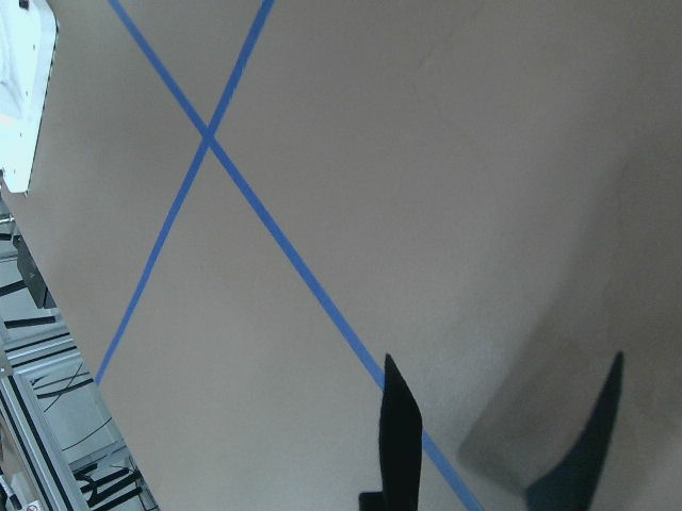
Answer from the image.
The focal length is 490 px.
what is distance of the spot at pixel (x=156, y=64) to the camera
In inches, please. The depth of the spot at pixel (x=156, y=64) is 16.2 inches.
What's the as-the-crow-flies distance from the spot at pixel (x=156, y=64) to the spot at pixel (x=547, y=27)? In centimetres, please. The distance separating the spot at pixel (x=156, y=64) and the spot at pixel (x=547, y=27) is roughly 32.0 centimetres.
